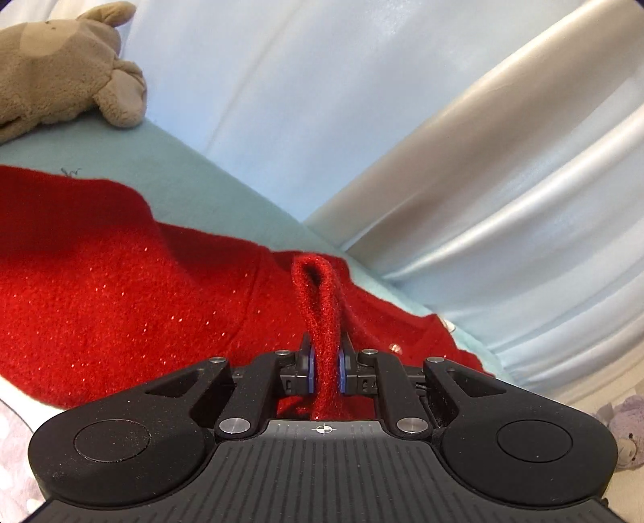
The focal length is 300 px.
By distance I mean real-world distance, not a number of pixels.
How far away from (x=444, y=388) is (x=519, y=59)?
0.313 metres

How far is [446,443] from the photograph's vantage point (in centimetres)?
5.1

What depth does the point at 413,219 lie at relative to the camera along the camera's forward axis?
0.382 m

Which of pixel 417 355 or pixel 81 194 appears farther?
pixel 417 355

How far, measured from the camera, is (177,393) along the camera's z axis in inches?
2.85

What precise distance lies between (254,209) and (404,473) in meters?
0.321

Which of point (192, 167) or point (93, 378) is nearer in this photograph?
point (93, 378)

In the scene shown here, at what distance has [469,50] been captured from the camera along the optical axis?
221 mm

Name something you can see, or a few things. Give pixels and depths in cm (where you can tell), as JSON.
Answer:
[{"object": "purple plush toy", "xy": [623, 426]}, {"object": "small gold button", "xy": [395, 346]}, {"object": "pale teal bedsheet", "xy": [169, 177], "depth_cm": 28.0}, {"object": "red sparkly knit sweater", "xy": [120, 305], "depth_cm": 16.3}, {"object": "tan plush toy", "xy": [60, 68]}]

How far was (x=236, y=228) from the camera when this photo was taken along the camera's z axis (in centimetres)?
30.1

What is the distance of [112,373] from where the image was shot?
141mm

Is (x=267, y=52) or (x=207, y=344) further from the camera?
(x=267, y=52)

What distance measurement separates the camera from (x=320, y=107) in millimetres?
302

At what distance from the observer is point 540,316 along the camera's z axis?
0.459 meters

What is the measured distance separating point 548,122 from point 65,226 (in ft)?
1.567

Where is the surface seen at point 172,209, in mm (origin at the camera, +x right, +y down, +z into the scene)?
(-143, -52, 262)

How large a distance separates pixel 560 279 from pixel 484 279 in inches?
6.13

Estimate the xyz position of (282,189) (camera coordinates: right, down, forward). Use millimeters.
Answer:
(-50, -96, 378)
